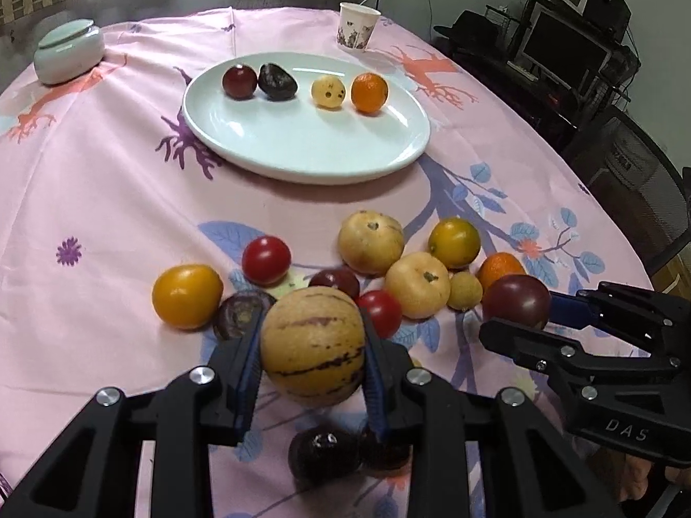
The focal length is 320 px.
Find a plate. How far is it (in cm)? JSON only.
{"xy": [309, 149], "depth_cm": 29.0}
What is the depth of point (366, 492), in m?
0.12
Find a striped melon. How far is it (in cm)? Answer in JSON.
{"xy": [311, 346], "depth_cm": 8.8}
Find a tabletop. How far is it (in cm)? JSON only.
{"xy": [49, 227], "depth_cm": 20.3}
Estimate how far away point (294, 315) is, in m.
0.10
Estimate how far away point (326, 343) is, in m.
0.09
